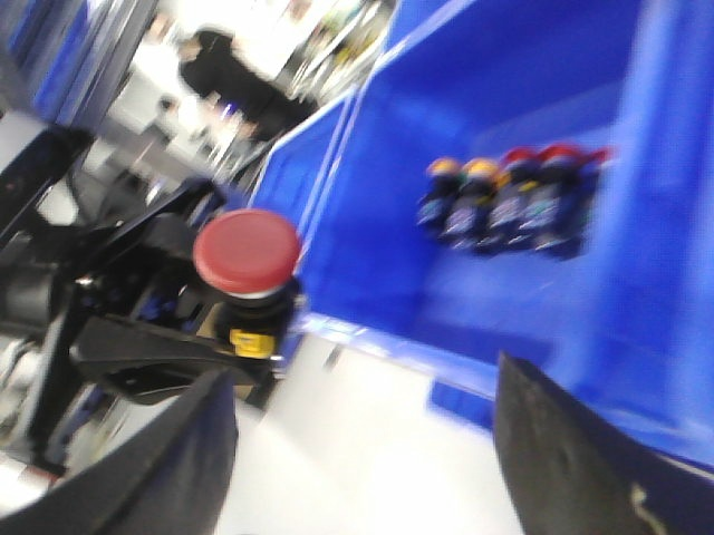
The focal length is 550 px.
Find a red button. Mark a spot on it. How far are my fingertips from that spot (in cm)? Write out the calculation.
Where the fingertips would meet: pixel (367, 405), depth ≈ 11.7 cm
Red button: pixel (247, 251), depth ≈ 19.8 cm
Ahead = object depth - fingertip depth = 19.8 - 11.7 = 8.1 cm
Right of the fingertips ≈ -4.2 cm
Down from the fingertips ≈ -3.3 cm
Total distance = √(ahead² + right² + down²) = √(8.1² + (-4.2)² + (-3.3)²) = 9.7 cm
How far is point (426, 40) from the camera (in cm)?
55.9
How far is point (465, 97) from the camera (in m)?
0.632
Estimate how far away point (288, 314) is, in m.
0.223
